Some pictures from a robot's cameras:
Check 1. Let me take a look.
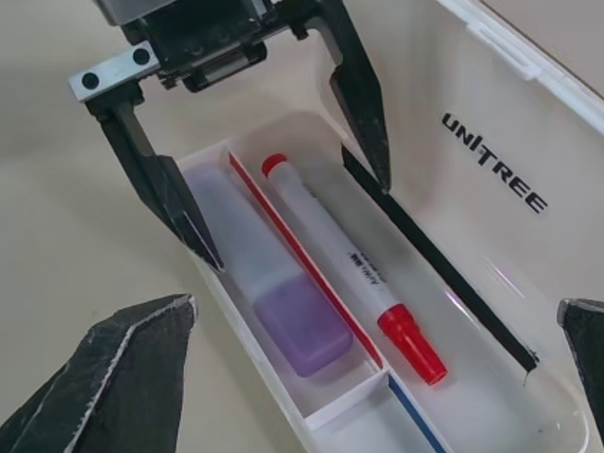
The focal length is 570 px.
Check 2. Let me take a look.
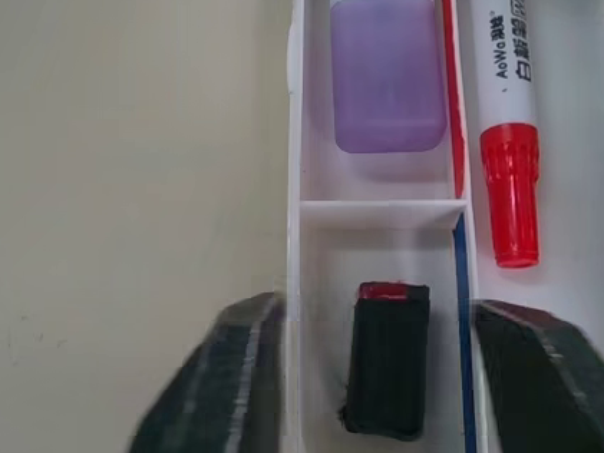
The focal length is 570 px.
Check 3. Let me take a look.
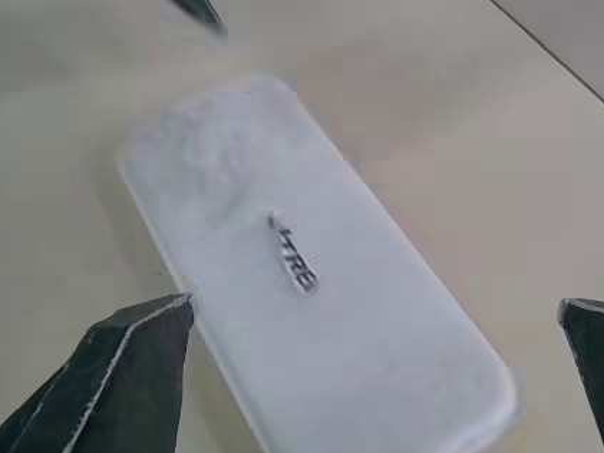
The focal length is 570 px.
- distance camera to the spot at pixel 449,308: 0.225m.
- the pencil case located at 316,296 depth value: 0.232m.
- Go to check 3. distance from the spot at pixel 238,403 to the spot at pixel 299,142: 0.127m.
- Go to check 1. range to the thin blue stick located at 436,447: 0.198m.
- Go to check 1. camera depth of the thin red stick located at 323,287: 0.231m.
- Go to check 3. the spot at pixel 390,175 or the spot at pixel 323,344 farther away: The spot at pixel 390,175.
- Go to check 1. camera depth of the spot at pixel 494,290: 0.231m.
